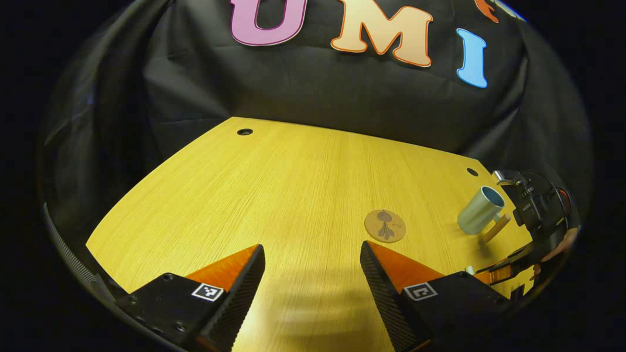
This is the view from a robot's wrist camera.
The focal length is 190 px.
The coaster at x=384, y=226 appears at a camera distance of 32.0 centimeters.
Pixel x=389, y=69 sits 47.9 centimeters from the camera.
The photo places pixel x=186, y=176 at a depth of 36.9 centimeters.
Between pixel x=443, y=218 and pixel x=447, y=251, the one lying at greater depth is pixel x=443, y=218.
The camera's distance to pixel x=297, y=174 comes out to 42.8 centimeters.
The depth of pixel x=385, y=63 is 46.8 centimeters.
In camera coordinates, pixel x=358, y=187 has a depth of 41.3 centimeters.
